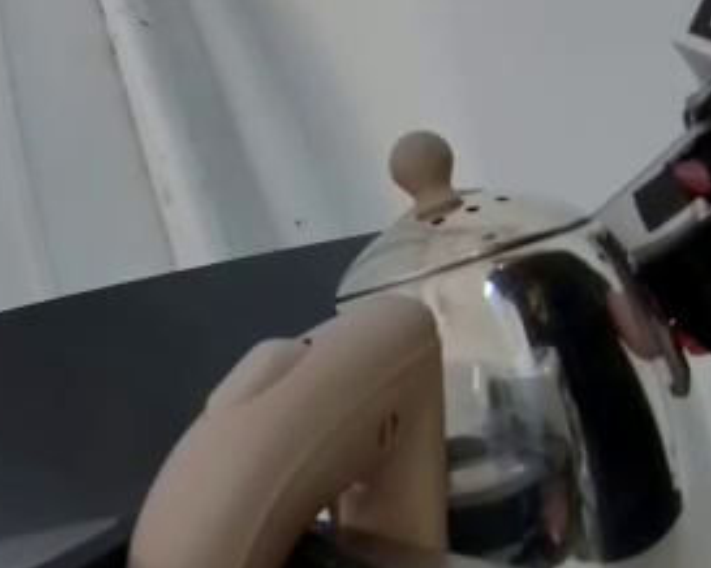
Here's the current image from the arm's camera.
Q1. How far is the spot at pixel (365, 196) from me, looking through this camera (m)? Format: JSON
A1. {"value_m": 0.944}

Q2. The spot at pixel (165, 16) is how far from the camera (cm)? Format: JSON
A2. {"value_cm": 71.8}

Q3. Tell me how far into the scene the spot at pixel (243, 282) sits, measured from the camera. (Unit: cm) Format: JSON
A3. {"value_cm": 34.0}

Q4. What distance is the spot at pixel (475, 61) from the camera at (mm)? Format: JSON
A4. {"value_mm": 758}

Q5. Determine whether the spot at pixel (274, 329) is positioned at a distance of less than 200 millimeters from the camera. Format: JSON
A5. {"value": false}

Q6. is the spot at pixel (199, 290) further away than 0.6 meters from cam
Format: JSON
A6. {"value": false}

